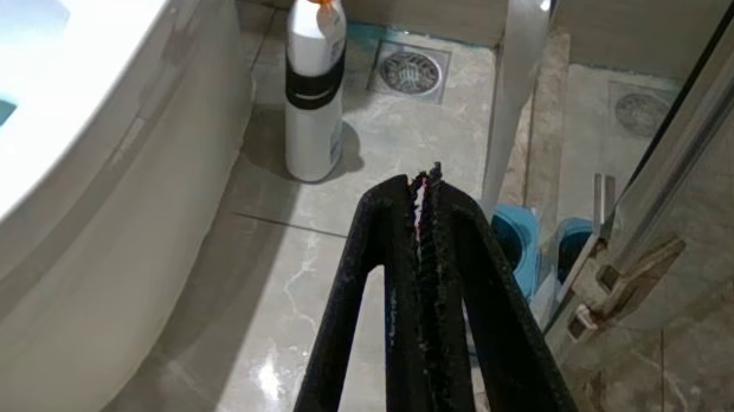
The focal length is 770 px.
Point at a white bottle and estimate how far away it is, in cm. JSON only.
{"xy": [317, 18], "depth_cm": 72.6}
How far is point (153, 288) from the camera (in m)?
0.756
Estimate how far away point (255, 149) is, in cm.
94.4
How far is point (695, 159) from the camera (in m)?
0.371
